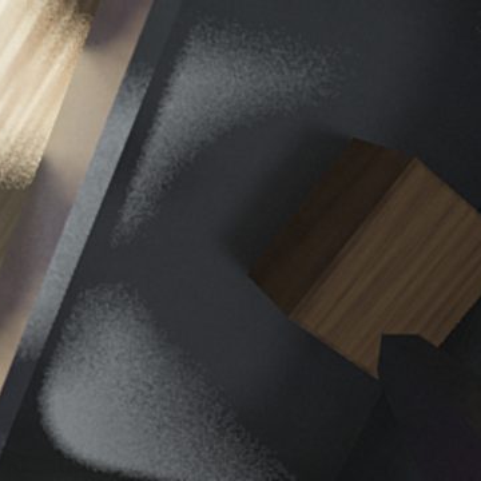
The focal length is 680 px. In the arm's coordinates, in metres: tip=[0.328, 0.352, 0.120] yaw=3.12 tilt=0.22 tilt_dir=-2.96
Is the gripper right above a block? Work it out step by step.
Block: pixel (380, 254)
Going straight down, the gripper lands at: (106, 243)
Offset right in the image ~ 0.050 m
Offset up in the image ~ 0.003 m
Image right, in the arm's axes = (cos(yaw), sin(yaw)) = (cos(3.12), sin(3.12)) = (-1.000, 0.022)
Image up, in the arm's axes = (-sin(yaw), cos(yaw)) = (-0.022, -1.000)
Move = offset right * image right + offset up * image up = 0.050 * (-1.000, 0.022) + 0.003 * (-0.022, -1.000) = (-0.050, -0.002) m
New position = tip + move = (0.328, 0.352) + (-0.050, -0.002) = (0.278, 0.350) m
Length of the move = sqrt((-0.050)**2 + (-0.002)**2) = 0.050 m
Lined up (within 0.02 m)? 0.050 >= 0.02, so no
